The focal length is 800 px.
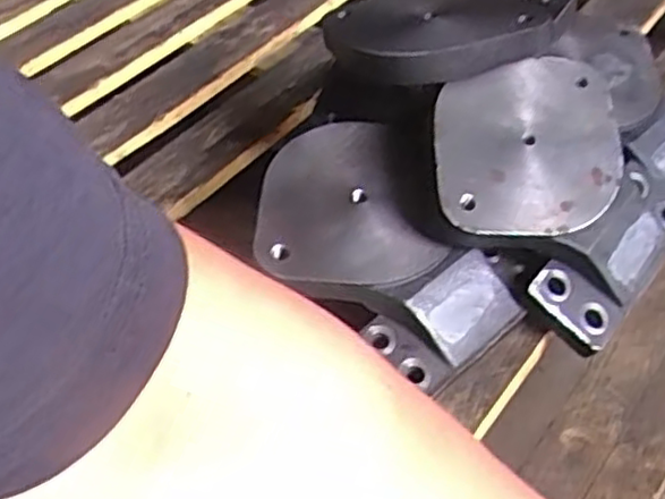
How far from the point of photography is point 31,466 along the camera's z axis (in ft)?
0.539

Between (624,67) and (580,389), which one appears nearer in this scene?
(580,389)

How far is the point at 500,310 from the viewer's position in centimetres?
52.7

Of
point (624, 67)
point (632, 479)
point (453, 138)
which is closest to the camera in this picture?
point (632, 479)

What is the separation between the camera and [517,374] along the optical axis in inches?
20.75

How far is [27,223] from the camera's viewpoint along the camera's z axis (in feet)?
0.491

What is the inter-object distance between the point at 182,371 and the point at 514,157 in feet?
1.226

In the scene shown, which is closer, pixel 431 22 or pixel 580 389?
pixel 580 389

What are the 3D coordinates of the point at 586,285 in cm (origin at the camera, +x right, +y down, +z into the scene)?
(16.8, 2.4, 52.3)

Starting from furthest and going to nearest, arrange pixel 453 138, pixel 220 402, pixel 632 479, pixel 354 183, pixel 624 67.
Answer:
pixel 624 67 → pixel 354 183 → pixel 453 138 → pixel 632 479 → pixel 220 402

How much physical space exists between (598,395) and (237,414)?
0.360 m

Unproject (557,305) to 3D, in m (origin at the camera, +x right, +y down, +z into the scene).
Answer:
(0.148, 0.037, 0.519)

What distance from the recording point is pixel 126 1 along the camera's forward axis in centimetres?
107.5

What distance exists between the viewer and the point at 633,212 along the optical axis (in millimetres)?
532

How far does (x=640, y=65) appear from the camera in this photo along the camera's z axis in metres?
0.642

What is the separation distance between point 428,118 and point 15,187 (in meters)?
0.384

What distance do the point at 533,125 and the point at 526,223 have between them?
0.072 m

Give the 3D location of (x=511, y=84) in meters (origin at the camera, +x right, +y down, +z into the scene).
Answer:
(0.120, -0.111, 0.532)

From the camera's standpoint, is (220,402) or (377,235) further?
(377,235)

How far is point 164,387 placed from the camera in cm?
18.5

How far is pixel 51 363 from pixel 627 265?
44.3 cm

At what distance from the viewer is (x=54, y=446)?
0.164 m
